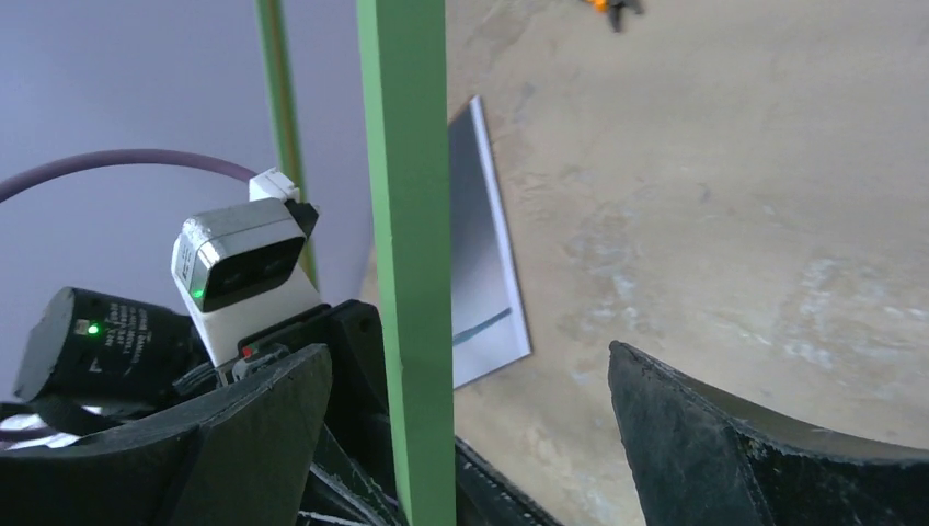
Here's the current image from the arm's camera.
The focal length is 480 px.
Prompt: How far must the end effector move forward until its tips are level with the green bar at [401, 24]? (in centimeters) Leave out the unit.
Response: 4.0

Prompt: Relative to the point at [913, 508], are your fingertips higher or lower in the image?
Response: higher

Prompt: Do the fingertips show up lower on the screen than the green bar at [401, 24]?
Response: yes

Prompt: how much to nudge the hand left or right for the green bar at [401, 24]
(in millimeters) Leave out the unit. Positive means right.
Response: -16

